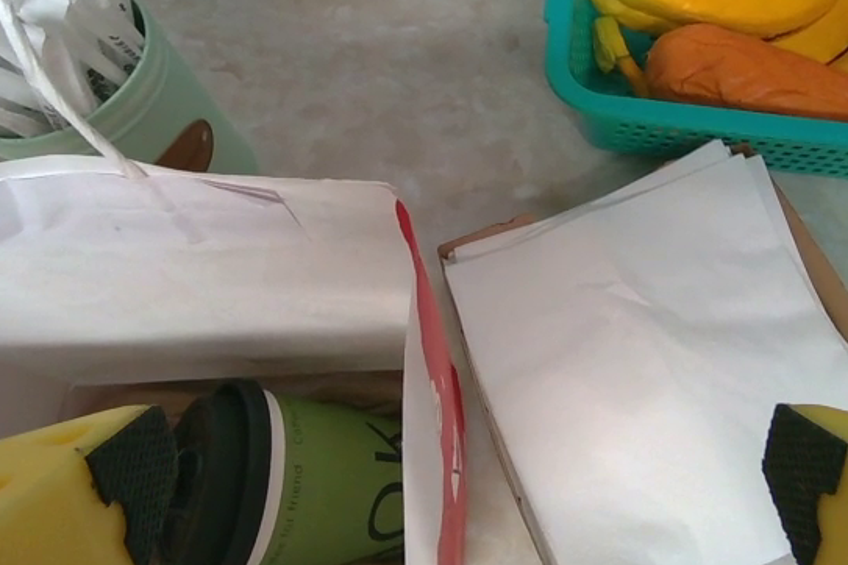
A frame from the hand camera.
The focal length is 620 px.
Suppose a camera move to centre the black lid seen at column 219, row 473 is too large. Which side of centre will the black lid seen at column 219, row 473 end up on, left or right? right
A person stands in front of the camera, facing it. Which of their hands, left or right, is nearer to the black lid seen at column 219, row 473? right
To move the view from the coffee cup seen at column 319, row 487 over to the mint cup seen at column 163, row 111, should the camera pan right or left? left
